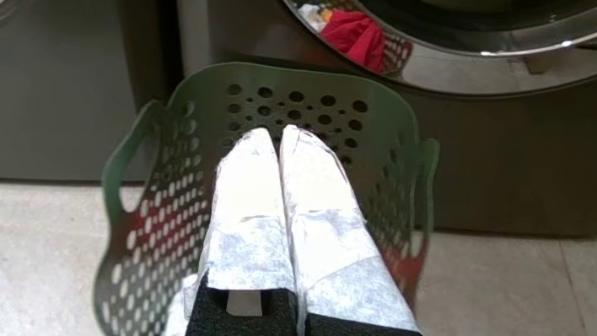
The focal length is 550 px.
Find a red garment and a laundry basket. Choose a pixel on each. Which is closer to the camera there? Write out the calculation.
Red garment: pixel (352, 32), depth ≈ 60.5 cm
Laundry basket: pixel (235, 98), depth ≈ 69.8 cm
Compare the depths: 60.5 < 69.8
Closer: red garment
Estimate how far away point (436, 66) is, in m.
0.61
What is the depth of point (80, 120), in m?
0.81
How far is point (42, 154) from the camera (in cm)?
87.2
